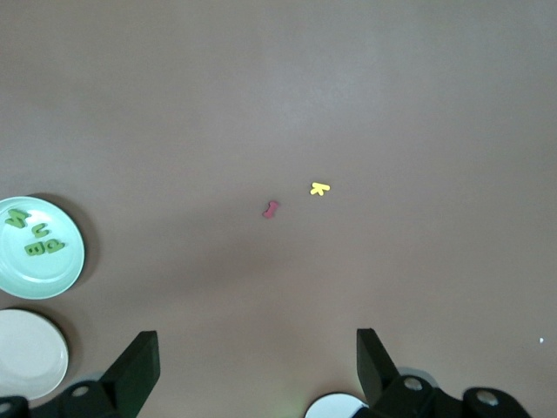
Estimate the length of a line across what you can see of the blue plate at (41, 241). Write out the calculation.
True span ≈ 18.5 cm
Edge pixels: (42, 199), (42, 298)
Span in pixels = 298 - 199 = 99 px
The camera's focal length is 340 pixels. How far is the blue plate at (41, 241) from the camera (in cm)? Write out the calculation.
Depth = focal length · true span / span in pixels = 340 · 18.5 / 99 = 63.5 cm
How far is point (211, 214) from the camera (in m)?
0.618
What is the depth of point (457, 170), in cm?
61.1
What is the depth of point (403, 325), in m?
0.669
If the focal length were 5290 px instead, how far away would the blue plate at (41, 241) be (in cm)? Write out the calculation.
Depth = focal length · true span / span in pixels = 5290 · 18.5 / 99 = 988.5 cm
